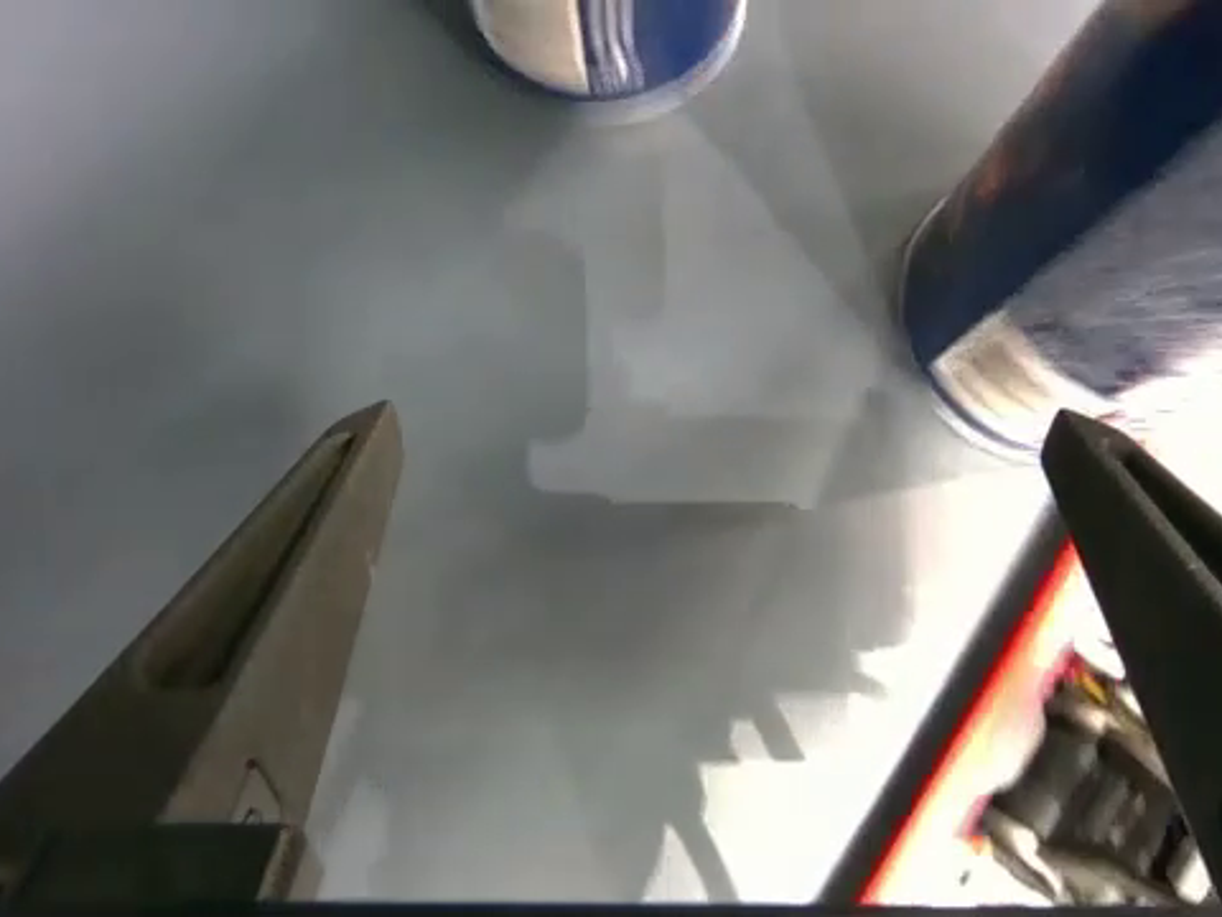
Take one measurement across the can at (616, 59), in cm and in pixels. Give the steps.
Real size ≈ 5.3 cm
Endpoints: (502, 59), (726, 59)
Size in pixels = 726 - 502 = 224 px
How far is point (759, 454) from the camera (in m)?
0.187
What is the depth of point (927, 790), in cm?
17.5
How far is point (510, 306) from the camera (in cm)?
19.5
